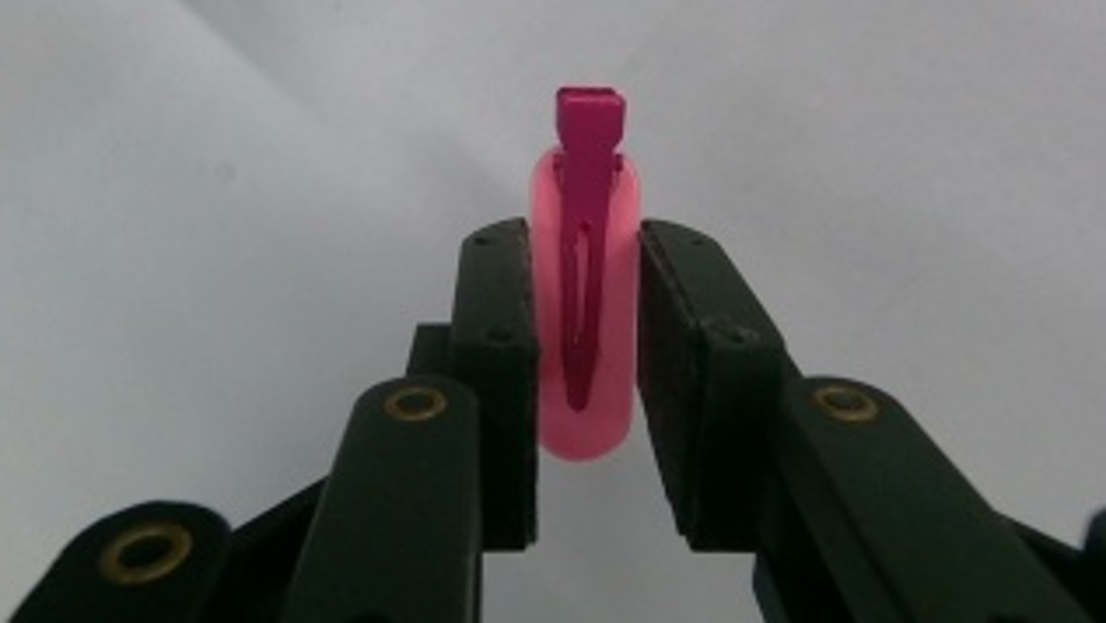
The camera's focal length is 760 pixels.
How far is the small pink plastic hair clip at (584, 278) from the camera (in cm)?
10.4
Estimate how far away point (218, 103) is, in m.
0.155
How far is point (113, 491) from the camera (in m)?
0.150
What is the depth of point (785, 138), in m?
0.146
